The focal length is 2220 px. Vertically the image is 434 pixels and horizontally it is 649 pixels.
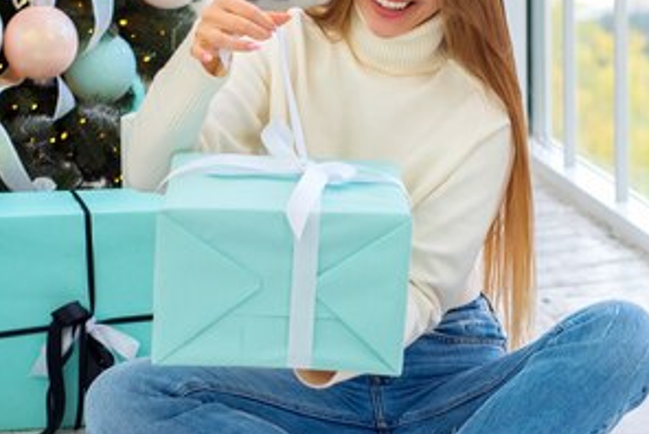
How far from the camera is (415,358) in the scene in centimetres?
283

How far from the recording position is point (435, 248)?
2.68 metres

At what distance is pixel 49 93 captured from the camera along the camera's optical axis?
12.3ft

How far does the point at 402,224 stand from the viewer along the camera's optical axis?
96.1 inches

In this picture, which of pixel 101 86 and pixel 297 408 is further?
pixel 101 86

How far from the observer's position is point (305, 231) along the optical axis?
2.43 m

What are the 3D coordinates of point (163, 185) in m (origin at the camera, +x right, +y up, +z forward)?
(-0.20, 0.04, 2.82)

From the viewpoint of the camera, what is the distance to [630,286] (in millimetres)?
4234

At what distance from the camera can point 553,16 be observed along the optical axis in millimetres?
5165

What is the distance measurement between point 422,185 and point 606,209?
2.03m

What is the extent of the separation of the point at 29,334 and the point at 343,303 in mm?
1008

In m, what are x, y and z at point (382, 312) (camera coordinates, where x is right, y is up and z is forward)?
(0.06, -0.11, 2.46)

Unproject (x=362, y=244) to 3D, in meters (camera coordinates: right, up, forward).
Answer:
(0.04, -0.03, 2.44)

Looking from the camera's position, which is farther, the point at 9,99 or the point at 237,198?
the point at 9,99

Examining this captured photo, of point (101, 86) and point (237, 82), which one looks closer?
point (237, 82)

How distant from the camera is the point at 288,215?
241cm

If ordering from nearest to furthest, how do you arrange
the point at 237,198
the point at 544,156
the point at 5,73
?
the point at 237,198, the point at 5,73, the point at 544,156

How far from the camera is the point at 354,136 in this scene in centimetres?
278

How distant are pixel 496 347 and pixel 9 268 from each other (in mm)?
827

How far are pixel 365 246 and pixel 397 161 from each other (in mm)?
344

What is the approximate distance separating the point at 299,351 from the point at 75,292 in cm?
97

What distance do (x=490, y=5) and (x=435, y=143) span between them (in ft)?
0.60

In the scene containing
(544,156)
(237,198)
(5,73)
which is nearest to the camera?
(237,198)
